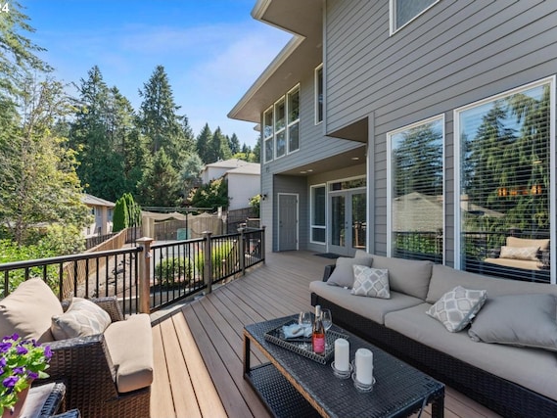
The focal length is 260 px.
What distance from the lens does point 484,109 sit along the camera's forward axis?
9.16ft

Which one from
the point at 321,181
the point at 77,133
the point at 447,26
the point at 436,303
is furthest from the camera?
the point at 77,133

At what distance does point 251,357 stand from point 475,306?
203 cm

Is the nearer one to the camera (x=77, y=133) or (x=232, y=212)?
(x=232, y=212)

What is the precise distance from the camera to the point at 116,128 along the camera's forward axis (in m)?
25.3

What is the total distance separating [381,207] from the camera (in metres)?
3.96

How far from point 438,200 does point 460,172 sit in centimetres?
41

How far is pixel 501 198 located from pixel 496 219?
0.74ft

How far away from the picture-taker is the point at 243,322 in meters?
3.34

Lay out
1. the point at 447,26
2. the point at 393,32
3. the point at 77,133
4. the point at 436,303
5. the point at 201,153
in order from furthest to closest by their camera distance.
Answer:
the point at 201,153, the point at 77,133, the point at 393,32, the point at 447,26, the point at 436,303

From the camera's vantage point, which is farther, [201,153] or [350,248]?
[201,153]

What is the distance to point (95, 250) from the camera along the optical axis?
25.6ft

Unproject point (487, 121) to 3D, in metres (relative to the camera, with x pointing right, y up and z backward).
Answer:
(2.23, 0.93, -2.77)

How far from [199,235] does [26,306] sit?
13.0m

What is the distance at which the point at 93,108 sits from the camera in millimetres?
24496

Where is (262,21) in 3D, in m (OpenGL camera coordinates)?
(-0.31, 3.70, -5.11)

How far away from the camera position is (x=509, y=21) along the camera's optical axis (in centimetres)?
257

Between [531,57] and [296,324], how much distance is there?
323cm

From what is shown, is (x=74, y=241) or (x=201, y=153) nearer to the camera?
(x=74, y=241)

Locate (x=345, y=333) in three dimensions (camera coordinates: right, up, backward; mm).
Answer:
(534, -996, -2085)

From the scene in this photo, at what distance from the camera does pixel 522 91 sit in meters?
2.50

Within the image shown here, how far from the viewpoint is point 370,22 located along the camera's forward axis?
4031mm

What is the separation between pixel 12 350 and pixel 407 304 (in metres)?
3.01
